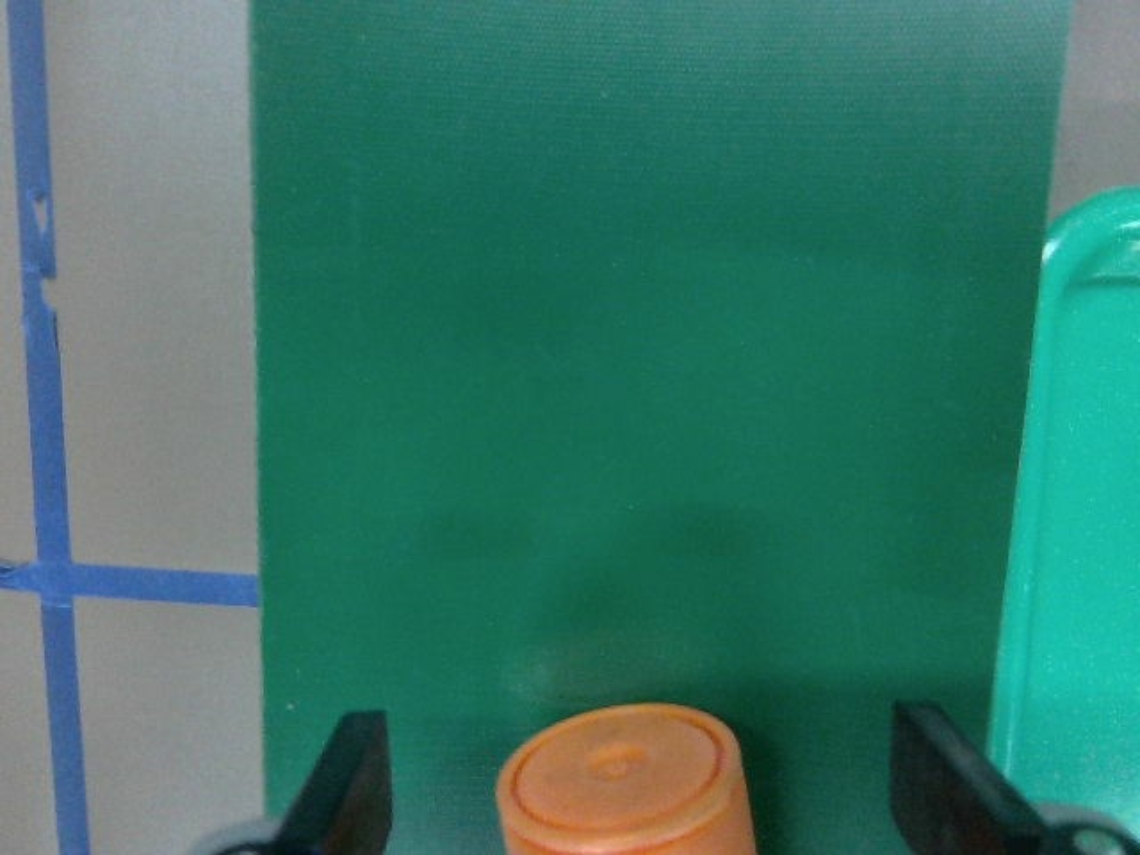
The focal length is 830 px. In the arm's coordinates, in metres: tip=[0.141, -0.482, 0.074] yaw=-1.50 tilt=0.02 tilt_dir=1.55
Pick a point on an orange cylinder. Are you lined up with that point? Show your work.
Orange cylinder: at (643, 779)
Going straight down, the gripper lands at: (631, 698)
Error right in the picture ≈ 0.001 m
Error up in the picture ≈ -0.007 m
Picture right, in the arm's axes = (cos(yaw), sin(yaw)) = (cos(-1.50), sin(-1.50)) = (0.071, -0.997)
Picture up, in the arm's axes = (-sin(yaw), cos(yaw)) = (0.997, 0.071)
Move = error right * picture right + error up * picture up = 0.001 * (0.071, -0.997) + (-0.007) * (0.997, 0.071) = (-0.007, -0.001) m
New position = tip + move = (0.141, -0.482) + (-0.007, -0.001) = (0.134, -0.483) m
Distance to move = sqrt((-0.007)^2 + (-0.001)^2) = 0.007 m
Lined up (within 0.02 m)? 0.007 < 0.02, so yes
